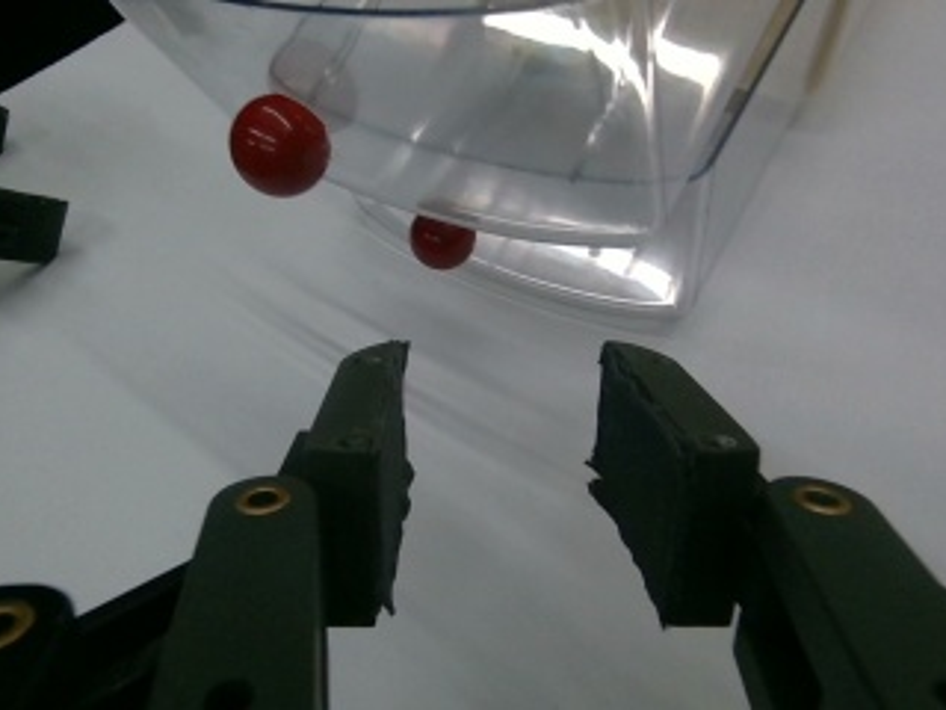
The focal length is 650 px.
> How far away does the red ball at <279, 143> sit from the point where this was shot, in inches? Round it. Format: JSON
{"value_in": 4}
